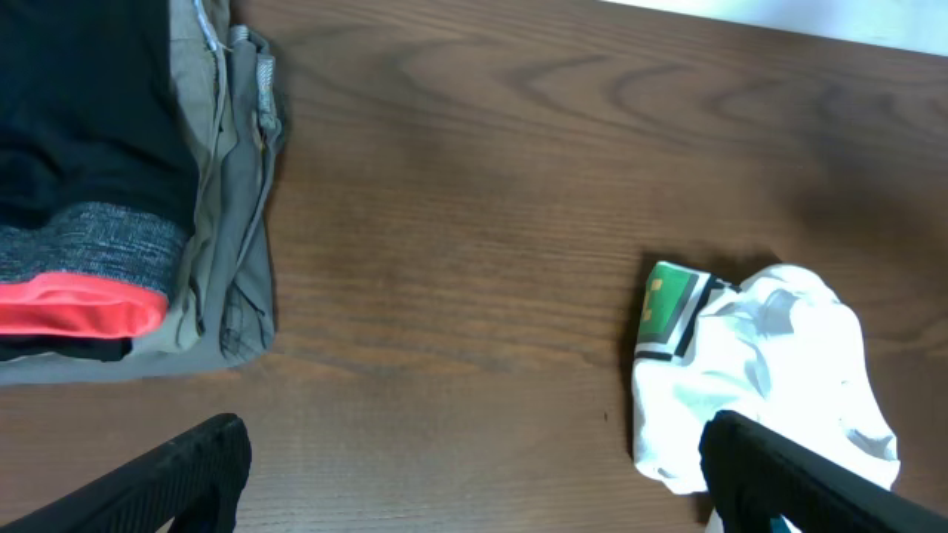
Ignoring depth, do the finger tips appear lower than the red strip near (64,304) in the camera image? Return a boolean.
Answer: True.
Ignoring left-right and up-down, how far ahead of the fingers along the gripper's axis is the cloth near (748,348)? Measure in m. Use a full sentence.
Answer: The fingertips would draw level with the cloth near (748,348) after a forward move of 0.215 m.
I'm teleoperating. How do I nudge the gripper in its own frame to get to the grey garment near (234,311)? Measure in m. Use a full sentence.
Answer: In the end effector's own frame, reaching the grey garment near (234,311) takes a move of 0.154 m to the left, 0.087 m down and 0.189 m forward.
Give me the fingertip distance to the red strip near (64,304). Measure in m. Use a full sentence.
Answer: The distance from the fingertips to the red strip near (64,304) is 0.246 m.
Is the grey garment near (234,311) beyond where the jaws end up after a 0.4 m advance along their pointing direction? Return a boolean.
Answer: False
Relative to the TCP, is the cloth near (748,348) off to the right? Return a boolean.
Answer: True
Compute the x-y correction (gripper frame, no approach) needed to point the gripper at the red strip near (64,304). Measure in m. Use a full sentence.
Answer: The sideways and vertical offset from the gripper's axis to the red strip near (64,304) is 0.203 m to the left and 0.047 m down.
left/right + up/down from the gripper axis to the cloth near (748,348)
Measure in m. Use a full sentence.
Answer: In gripper coordinates, pointing the fingers straight at the cloth near (748,348) calls for a shift of 0.196 m to the right and 0.134 m down.
